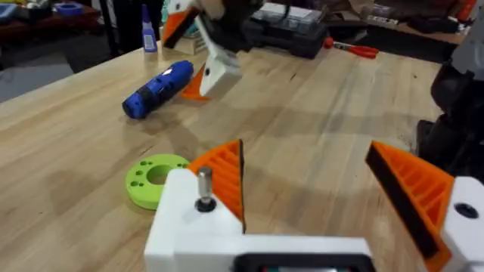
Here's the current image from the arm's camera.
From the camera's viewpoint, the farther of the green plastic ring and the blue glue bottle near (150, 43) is the blue glue bottle.
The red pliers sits 83.4 cm from the camera.
